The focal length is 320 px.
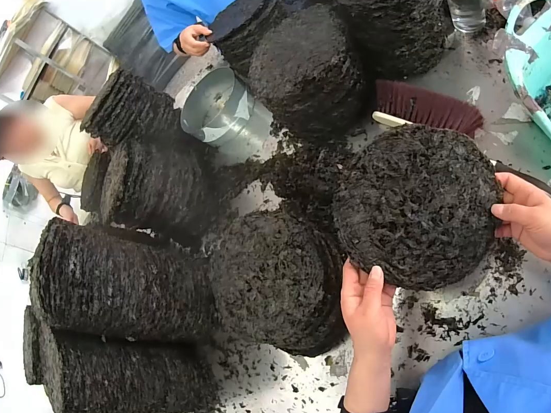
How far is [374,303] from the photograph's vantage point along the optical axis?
1.105 ft

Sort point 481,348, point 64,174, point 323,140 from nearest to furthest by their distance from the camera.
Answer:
point 481,348 < point 323,140 < point 64,174

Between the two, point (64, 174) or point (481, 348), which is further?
point (64, 174)

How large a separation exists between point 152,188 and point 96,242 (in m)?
0.202

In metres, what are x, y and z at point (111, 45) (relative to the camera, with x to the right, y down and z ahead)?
(-1.645, -1.463, 2.476)

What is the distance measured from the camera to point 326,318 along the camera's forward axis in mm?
435

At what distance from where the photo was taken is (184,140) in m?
0.894

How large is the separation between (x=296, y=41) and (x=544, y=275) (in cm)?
57.5

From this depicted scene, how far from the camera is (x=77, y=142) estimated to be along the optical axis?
3.520 ft

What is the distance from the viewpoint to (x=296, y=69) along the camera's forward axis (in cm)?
49.6

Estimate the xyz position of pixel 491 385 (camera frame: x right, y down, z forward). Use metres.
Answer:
(0.182, 0.167, 0.205)

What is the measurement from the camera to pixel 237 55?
740 millimetres

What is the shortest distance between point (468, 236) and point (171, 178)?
0.630 meters

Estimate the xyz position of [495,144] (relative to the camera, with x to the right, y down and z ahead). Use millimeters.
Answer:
(367, -104, 437)

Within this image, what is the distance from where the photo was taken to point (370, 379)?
334 millimetres

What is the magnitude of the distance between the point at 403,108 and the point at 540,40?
27.4 centimetres

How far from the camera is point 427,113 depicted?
0.484 m

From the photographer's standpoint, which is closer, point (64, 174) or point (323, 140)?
point (323, 140)

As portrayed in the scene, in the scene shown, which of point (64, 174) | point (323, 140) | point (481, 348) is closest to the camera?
point (481, 348)

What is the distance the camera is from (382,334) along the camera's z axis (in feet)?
1.095

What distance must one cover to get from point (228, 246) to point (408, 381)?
367 millimetres

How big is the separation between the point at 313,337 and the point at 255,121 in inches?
22.53
